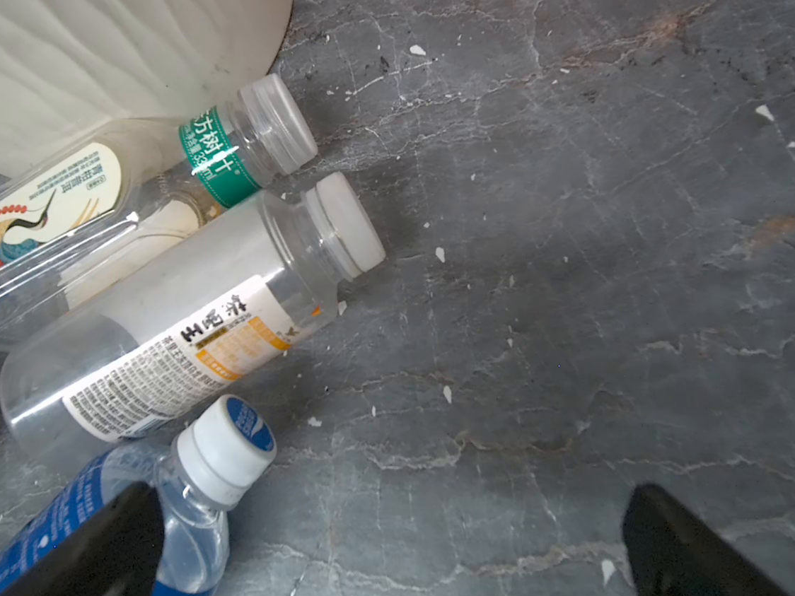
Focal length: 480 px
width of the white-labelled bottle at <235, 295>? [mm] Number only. 53
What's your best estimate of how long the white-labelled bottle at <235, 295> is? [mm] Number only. 148
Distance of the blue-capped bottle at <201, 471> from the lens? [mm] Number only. 163
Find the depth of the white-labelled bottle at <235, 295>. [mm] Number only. 170
